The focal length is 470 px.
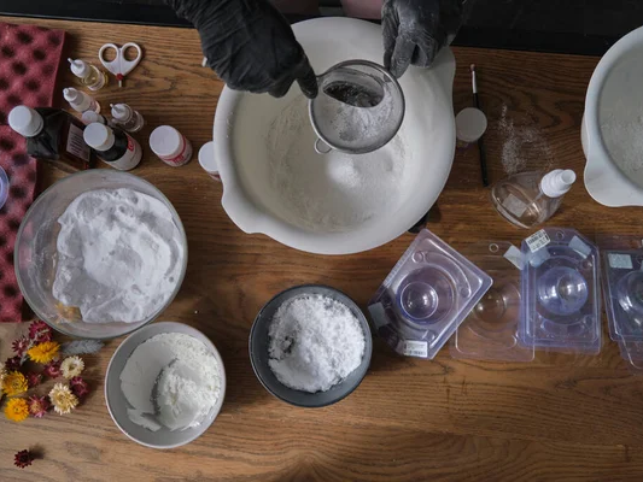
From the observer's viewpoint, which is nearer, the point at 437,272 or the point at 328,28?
the point at 328,28

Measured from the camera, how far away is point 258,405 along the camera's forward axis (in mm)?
825

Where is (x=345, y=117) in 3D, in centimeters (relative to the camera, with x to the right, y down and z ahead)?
(4, -20, 73)

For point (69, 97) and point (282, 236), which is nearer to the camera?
point (282, 236)

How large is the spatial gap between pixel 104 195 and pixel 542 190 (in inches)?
30.9

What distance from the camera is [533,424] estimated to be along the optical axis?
2.63 feet

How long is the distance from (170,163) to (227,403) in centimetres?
44

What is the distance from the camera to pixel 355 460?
0.81m

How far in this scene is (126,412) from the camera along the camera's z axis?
31.2 inches

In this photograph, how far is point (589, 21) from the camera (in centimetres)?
140

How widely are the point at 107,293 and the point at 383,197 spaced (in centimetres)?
51

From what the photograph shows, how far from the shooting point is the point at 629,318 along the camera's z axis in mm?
812

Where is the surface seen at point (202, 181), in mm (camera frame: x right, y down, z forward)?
(-222, -111, 876)

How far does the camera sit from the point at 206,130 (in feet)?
2.92

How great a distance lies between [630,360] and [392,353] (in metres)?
0.42

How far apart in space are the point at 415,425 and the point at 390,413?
0.05m

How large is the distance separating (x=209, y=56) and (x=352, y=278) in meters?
0.43

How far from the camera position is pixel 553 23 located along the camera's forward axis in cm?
141

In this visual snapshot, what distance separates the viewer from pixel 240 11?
0.60 meters

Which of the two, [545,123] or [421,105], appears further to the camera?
[545,123]

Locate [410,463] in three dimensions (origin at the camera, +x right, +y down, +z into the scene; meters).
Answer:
(0.16, 0.39, 0.81)
